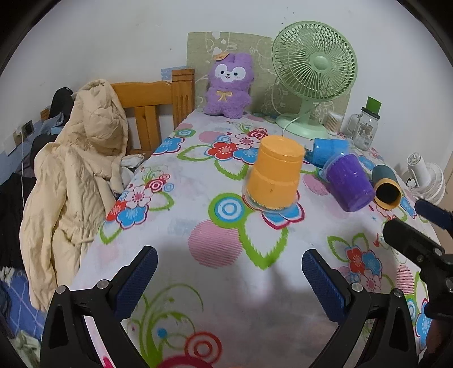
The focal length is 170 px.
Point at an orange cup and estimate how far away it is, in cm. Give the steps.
Pixel: (274, 178)
Edge pixels: (253, 165), (299, 180)
Apparent size = √((299 − 253)² + (180 − 165)²) = 48 px
Actual size ≈ 5.7 cm
Distance = focal length × actual size ÷ apparent size = 170 × 5.7 ÷ 48 = 20.2 cm
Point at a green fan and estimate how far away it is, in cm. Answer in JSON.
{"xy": [315, 61], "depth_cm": 25.7}
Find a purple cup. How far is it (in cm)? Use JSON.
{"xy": [351, 188], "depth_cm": 21.1}
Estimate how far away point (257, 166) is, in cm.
19.8
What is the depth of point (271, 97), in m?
0.517
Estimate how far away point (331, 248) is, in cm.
18.1
